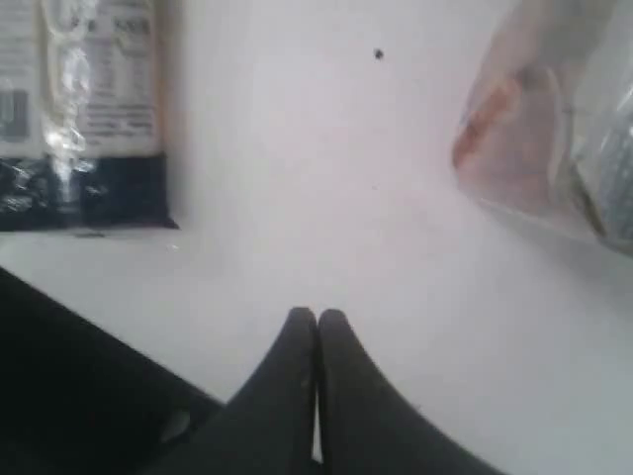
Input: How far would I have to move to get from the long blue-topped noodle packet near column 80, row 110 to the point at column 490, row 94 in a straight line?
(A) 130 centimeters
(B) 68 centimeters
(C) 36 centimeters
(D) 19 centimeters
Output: D
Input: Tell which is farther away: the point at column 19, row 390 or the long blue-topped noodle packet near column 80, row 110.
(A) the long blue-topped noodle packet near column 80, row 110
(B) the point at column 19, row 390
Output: B
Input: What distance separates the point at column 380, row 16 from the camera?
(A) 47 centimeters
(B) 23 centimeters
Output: B
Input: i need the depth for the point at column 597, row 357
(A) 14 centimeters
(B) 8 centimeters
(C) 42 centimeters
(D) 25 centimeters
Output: D
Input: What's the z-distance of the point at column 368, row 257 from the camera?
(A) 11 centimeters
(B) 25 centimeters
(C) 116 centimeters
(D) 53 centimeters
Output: B
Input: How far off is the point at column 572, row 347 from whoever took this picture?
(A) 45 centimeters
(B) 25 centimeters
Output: B
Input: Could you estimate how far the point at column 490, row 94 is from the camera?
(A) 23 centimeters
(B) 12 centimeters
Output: A
